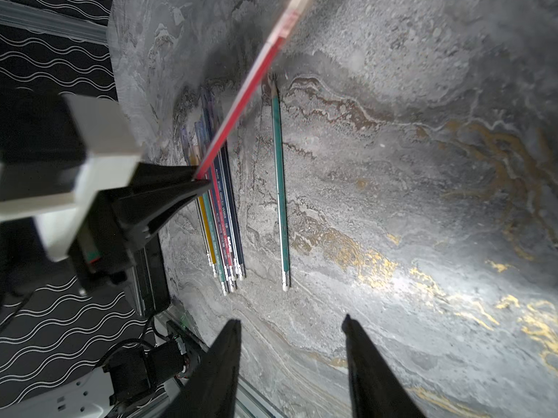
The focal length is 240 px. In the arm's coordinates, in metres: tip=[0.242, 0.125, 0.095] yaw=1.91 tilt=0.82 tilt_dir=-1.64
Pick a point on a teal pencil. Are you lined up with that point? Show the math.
Teal pencil: pixel (271, 79)
Where the gripper would land, going straight down: (393, 263)
Offset right in the picture ≈ -0.117 m
Offset up in the picture ≈ 0.127 m
Picture right, in the arm's axes = (cos(yaw), sin(yaw)) = (cos(1.91), sin(1.91)) = (-0.333, 0.943)
Picture up, in the arm's axes = (-sin(yaw), cos(yaw)) = (-0.943, -0.333)
Move = offset right * picture right + offset up * picture up = -0.117 * (-0.333, 0.943) + 0.127 * (-0.943, -0.333) = (-0.081, -0.153) m
Target = tip + move = (0.242, 0.125) + (-0.081, -0.153) = (0.161, -0.028) m
Length of the move = sqrt((-0.081)^2 + (-0.153)^2) = 0.173 m
Lined up (within 0.02 m)? 0.173 >= 0.02, so no
